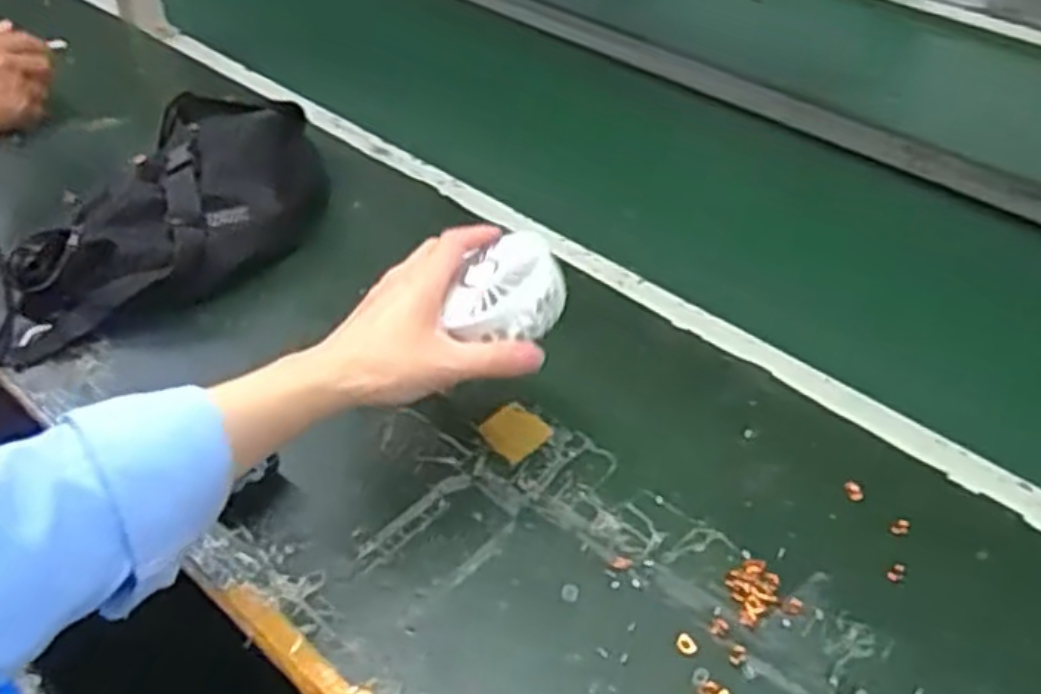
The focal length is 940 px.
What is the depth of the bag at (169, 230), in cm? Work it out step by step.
Endpoints: (9, 349), (325, 166)
True size ≈ 31.3 cm
Size in the image = √((325 − 9)² + (349 − 166)²) = 365 px
Depth = focal length × true size / size in the image = 940 × 31.3 / 365 = 80.6 cm
